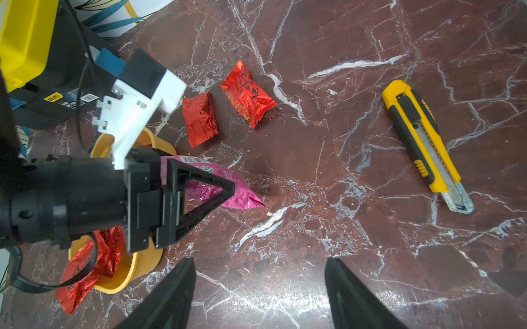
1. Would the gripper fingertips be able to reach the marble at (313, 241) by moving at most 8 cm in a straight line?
Nope
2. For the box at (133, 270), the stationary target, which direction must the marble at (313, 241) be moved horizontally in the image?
Left
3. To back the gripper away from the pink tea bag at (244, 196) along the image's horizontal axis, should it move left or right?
Right
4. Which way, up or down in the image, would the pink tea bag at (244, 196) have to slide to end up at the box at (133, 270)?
Down
